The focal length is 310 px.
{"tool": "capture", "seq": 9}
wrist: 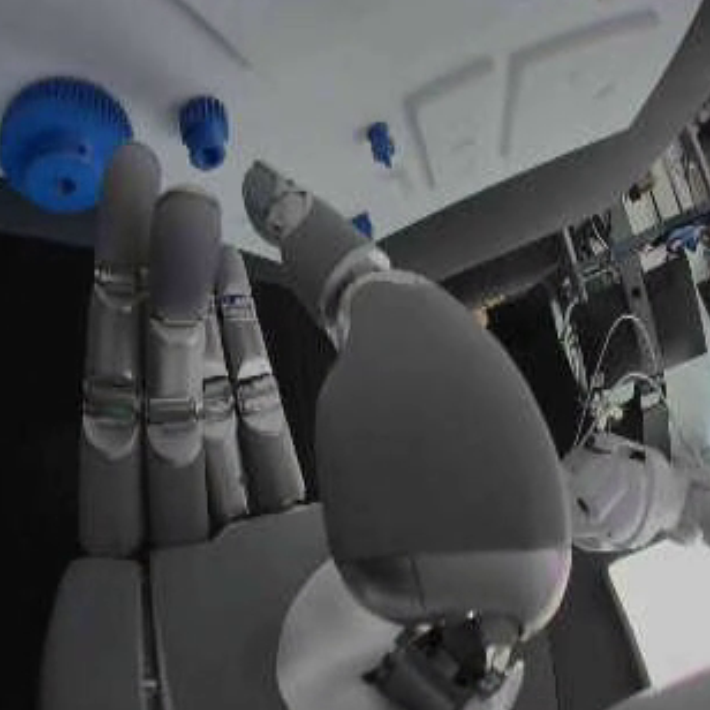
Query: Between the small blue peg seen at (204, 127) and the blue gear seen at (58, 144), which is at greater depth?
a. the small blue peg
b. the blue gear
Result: a
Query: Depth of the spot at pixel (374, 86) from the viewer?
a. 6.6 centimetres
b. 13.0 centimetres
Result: b
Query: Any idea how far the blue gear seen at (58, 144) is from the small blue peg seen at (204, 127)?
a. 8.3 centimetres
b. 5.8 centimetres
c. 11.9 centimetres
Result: b
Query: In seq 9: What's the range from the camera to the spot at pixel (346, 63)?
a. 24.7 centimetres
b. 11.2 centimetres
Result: b
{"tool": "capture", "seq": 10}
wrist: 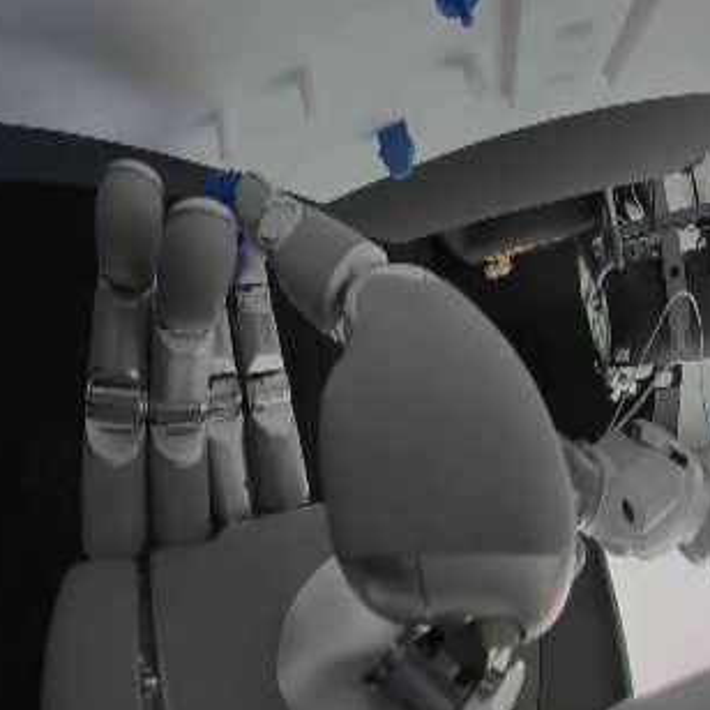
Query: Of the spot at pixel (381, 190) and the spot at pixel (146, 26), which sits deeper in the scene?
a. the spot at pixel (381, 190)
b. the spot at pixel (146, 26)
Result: a
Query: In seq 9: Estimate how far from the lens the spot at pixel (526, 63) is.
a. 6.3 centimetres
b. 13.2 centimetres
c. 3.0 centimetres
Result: b
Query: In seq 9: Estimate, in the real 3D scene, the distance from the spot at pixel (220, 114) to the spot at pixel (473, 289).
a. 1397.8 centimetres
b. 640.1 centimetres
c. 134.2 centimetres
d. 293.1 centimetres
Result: c
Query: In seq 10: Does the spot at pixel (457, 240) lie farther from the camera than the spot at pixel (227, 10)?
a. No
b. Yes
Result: b
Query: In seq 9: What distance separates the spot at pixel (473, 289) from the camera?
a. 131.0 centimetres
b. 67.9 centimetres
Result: a
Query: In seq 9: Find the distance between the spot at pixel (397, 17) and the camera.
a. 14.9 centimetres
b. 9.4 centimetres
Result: b
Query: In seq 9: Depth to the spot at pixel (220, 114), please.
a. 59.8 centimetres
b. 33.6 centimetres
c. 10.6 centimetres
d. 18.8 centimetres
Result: c
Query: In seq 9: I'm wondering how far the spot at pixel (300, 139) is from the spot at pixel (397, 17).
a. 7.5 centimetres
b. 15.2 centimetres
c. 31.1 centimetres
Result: a
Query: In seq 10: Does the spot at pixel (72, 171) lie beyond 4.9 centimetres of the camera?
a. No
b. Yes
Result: b
